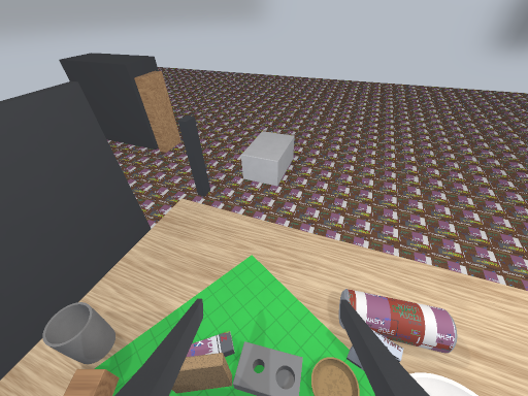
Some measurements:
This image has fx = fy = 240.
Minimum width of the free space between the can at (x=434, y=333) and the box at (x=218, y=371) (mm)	156 millimetres
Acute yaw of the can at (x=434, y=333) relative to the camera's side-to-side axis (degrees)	14 deg
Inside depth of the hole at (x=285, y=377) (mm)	18 millimetres
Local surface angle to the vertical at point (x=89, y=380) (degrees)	90 deg
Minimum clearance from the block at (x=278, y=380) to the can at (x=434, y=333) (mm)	69 millimetres
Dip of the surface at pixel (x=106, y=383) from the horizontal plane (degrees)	90 deg
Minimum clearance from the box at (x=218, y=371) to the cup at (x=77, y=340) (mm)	109 millimetres
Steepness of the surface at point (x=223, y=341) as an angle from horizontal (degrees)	0 deg
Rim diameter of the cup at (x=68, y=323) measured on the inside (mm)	46 millimetres
